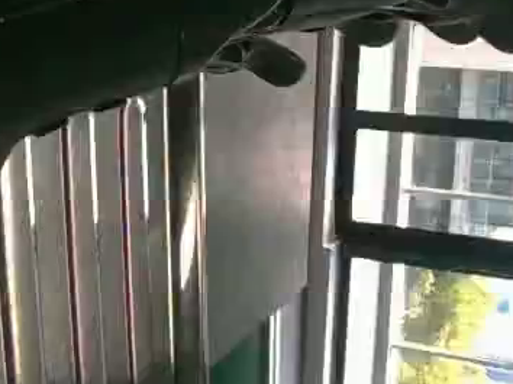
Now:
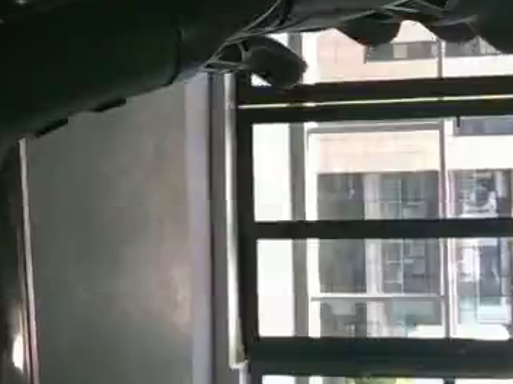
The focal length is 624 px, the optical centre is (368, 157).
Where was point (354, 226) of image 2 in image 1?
[448, 123]
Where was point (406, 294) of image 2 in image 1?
[493, 195]
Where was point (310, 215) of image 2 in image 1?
[408, 108]
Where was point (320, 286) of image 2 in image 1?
[412, 179]
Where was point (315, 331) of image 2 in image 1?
[402, 221]
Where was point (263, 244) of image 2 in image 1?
[361, 133]
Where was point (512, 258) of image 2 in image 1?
out of view
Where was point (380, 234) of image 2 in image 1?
[473, 133]
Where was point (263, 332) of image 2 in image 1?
[354, 217]
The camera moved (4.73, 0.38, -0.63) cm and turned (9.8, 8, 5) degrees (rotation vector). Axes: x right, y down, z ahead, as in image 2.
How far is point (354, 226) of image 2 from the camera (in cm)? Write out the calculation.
In image 1: (448, 123)
Lens distortion: small
Without the rotation = (448, 123) rotated by (-9.8, -8, -5) degrees = (362, 227)
Shift in x = 362 − 354 = 8 px, too small to triangulate
Estimated depth ≈ 235.5 cm
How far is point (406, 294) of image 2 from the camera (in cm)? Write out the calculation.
In image 1: (493, 195)
Lens distortion: small
Without the rotation = (493, 195) rotated by (-9.8, -8, -5) degrees = (414, 295)
Shift in x = 414 − 406 = 8 px, too small to triangulate
Estimated depth ≈ 232.5 cm
